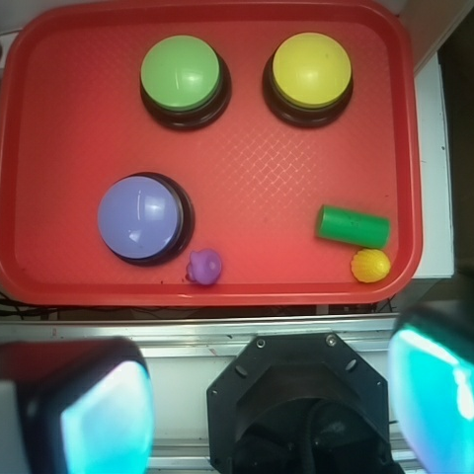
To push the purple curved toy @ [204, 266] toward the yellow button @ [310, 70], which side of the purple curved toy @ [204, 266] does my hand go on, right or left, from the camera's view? left
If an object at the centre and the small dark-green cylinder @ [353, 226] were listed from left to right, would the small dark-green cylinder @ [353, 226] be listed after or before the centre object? after
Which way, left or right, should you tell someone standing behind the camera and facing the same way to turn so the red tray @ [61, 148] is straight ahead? left
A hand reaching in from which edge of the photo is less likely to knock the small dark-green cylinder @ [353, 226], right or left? left
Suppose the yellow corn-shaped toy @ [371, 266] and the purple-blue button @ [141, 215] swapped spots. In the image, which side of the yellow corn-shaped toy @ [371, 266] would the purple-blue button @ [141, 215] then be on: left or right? right
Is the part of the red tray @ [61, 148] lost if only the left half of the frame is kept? no
